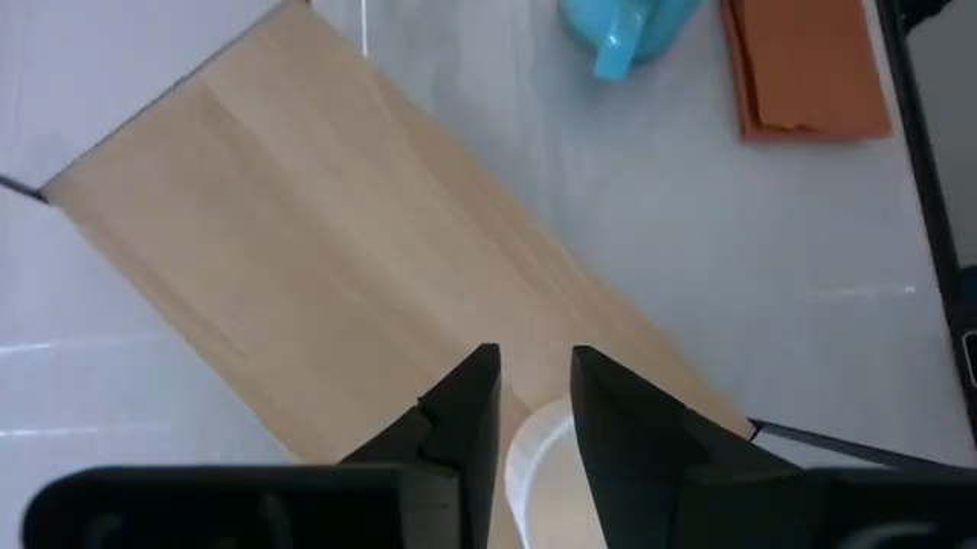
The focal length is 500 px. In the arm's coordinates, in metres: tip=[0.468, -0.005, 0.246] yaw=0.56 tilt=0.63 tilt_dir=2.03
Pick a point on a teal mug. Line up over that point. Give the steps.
Teal mug: at (629, 28)
Going straight down, the gripper lands at: (486, 402)
Offset right in the picture ≈ 0.096 m
Offset up in the picture ≈ 0.247 m
Picture right, in the arm's axes = (cos(yaw), sin(yaw)) = (cos(0.56), sin(0.56)) = (0.847, 0.531)
Picture up, in the arm's axes = (-sin(yaw), cos(yaw)) = (-0.531, 0.847)
Move = offset right · picture right + offset up · picture up = 0.096 · (0.847, 0.531) + 0.247 · (-0.531, 0.847) = (-0.050, 0.260) m
Goal = tip + move = (0.468, -0.005) + (-0.050, 0.260) = (0.418, 0.255) m
Length of the move = √((-0.050)² + 0.260²) = 0.265 m
Already lined up (within 0.02 m)? 0.265 ≥ 0.02, so no
